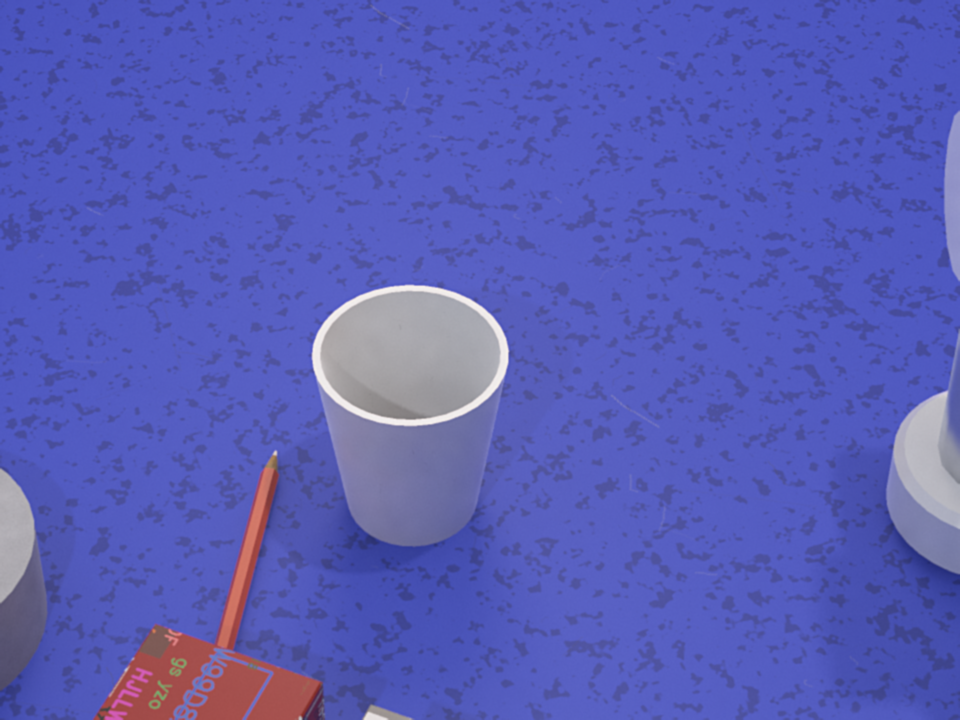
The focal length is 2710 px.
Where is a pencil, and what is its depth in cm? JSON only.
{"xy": [248, 555], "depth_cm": 112.6}
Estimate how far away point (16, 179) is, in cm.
129.8
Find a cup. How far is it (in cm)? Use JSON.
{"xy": [411, 379], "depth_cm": 115.1}
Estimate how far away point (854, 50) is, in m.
1.371
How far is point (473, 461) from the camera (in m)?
1.110
